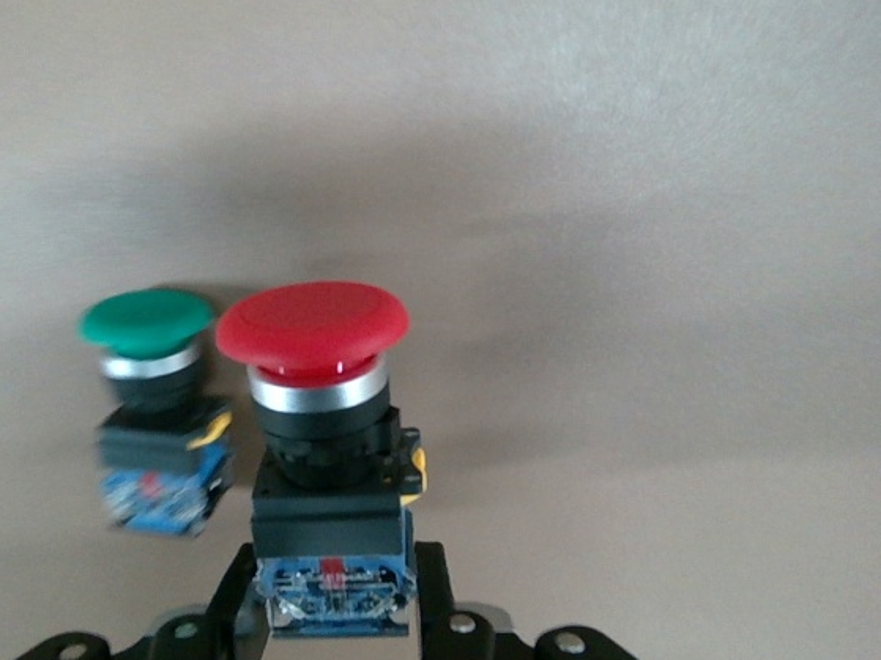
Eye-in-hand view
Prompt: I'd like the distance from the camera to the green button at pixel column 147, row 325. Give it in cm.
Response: Close to 18.7 cm.

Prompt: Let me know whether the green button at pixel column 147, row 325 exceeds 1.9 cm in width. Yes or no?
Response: yes

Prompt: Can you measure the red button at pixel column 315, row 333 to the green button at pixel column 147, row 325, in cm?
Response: It's about 8.8 cm.

